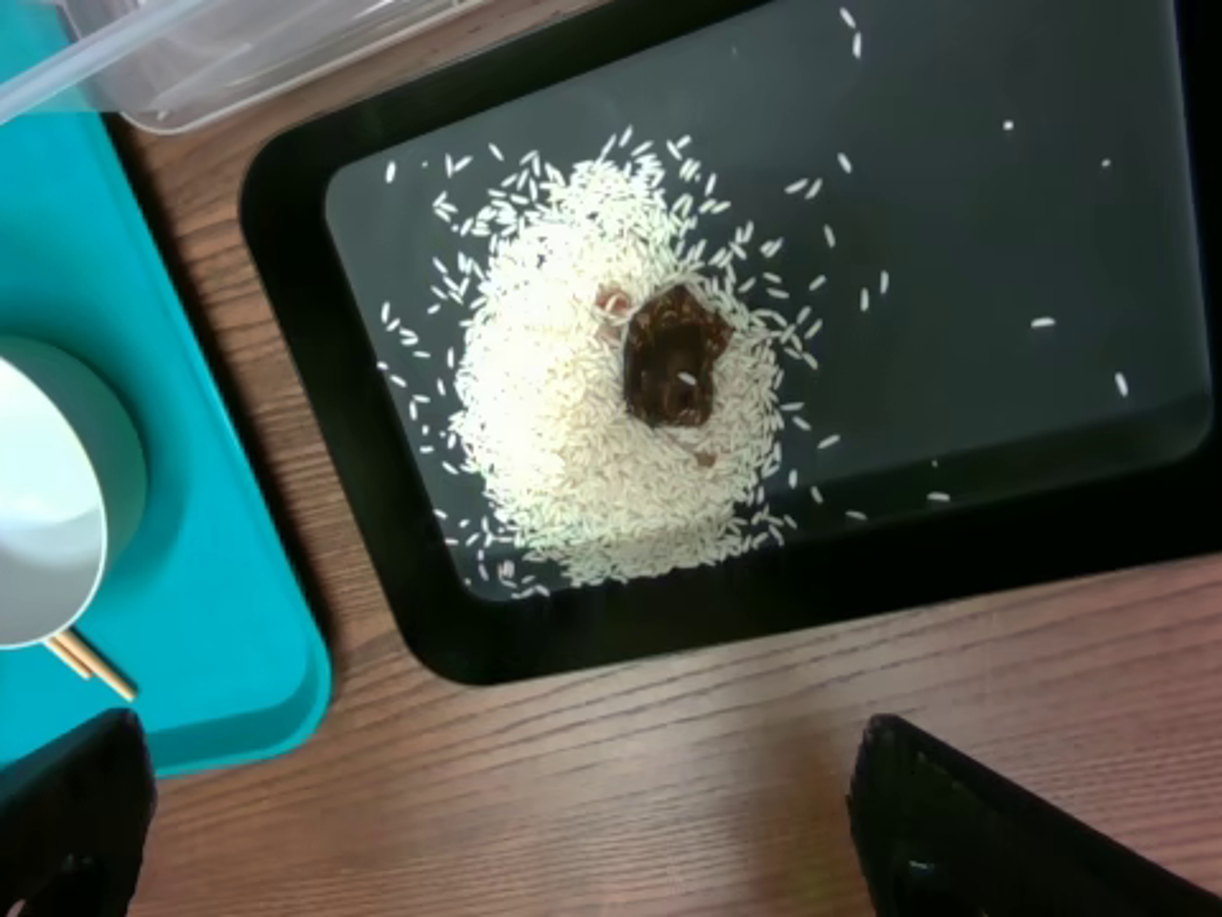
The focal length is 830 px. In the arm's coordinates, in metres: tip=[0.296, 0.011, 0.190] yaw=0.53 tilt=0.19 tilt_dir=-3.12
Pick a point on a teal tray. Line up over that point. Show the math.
Teal tray: at (26, 258)
Where the gripper would land: (596, 376)
Gap right in the image ≈ -0.213 m
Gap up in the image ≈ 0.032 m
Image right, in the arm's axes = (cos(yaw), sin(yaw)) = (cos(0.53), sin(0.53)) = (0.863, 0.506)
Image up, in the arm's axes = (-sin(yaw), cos(yaw)) = (-0.506, 0.863)
Move = gap right * image right + gap up * image up = -0.213 * (0.863, 0.506) + 0.032 * (-0.506, 0.863) = (-0.200, -0.080) m
Goal = tip + move = (0.296, 0.011) + (-0.200, -0.080) = (0.096, -0.069) m
Distance to move = sqrt((-0.200)^2 + (-0.080)^2) = 0.215 m
Lined up to begin with (within 0.02 m)? 0.215 >= 0.02, so no
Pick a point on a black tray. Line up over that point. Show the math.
Black tray: at (1095, 487)
Where the gripper would land: (596, 376)
Gap right in the image ≈ 0.157 m
Gap up in the image ≈ -0.028 m
Image right, in the arm's axes = (cos(yaw), sin(yaw)) = (cos(0.53), sin(0.53)) = (0.863, 0.506)
Image up, in the arm's axes = (-sin(yaw), cos(yaw)) = (-0.506, 0.863)
Move = gap right * image right + gap up * image up = 0.157 * (0.863, 0.506) + (-0.028) * (-0.506, 0.863) = (0.150, 0.055) m
Goal = tip + move = (0.296, 0.011) + (0.150, 0.055) = (0.446, 0.066) m
Distance to move = sqrt(0.150^2 + 0.055^2) = 0.160 m
Lined up to begin with (within 0.02 m)? 0.160 >= 0.02, so no
